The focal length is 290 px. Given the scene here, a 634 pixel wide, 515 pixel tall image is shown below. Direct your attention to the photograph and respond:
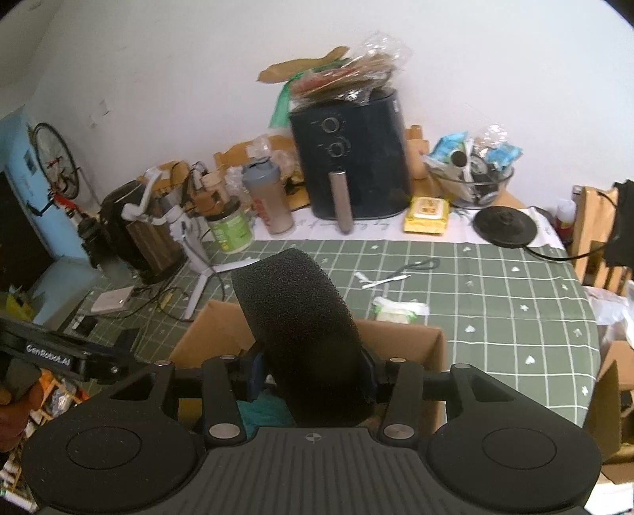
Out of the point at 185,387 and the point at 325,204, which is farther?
the point at 325,204

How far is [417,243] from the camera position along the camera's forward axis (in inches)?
22.90

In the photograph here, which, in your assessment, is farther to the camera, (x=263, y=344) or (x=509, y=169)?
(x=509, y=169)

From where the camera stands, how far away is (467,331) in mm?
397

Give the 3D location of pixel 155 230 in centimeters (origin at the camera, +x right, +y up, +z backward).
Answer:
(-40.6, 11.9, -69.1)

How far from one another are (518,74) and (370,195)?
612 millimetres

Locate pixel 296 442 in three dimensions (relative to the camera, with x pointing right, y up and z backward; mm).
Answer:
(-3, -34, -54)

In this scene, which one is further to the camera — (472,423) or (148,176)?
(148,176)

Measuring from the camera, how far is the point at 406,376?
85 mm

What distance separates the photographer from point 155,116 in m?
1.122

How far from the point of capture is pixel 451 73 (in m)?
0.636

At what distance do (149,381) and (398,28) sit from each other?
3.128 feet

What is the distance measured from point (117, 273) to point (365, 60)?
2.790 ft

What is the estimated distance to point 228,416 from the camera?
0.206 ft

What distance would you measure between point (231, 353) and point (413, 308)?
0.283 m

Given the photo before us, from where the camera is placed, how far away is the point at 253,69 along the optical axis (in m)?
0.850

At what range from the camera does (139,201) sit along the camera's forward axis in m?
0.613

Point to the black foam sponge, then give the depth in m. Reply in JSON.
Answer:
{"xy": [301, 329], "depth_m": 0.123}
